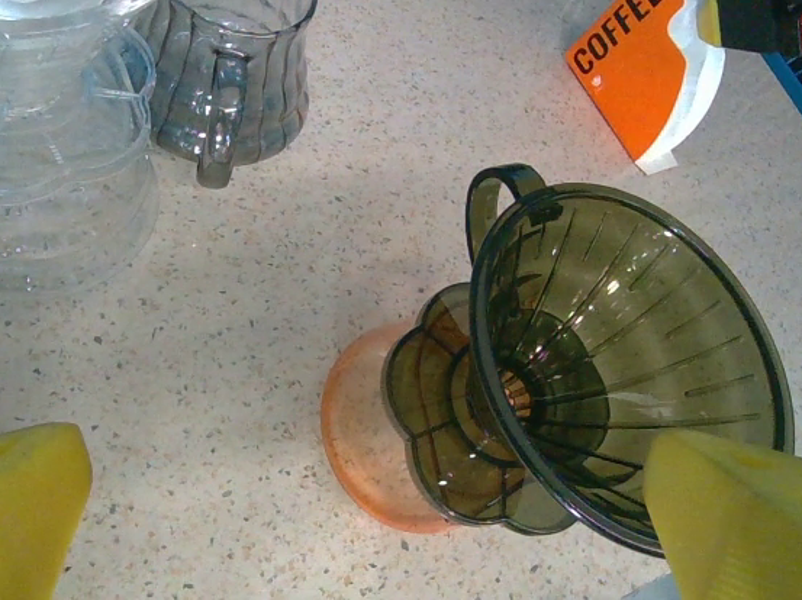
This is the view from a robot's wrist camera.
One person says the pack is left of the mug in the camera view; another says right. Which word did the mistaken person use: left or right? left
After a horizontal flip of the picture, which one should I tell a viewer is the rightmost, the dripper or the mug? the mug
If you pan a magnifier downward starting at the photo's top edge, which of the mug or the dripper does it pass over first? the mug
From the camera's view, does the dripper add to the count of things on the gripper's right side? yes
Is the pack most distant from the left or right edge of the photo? left
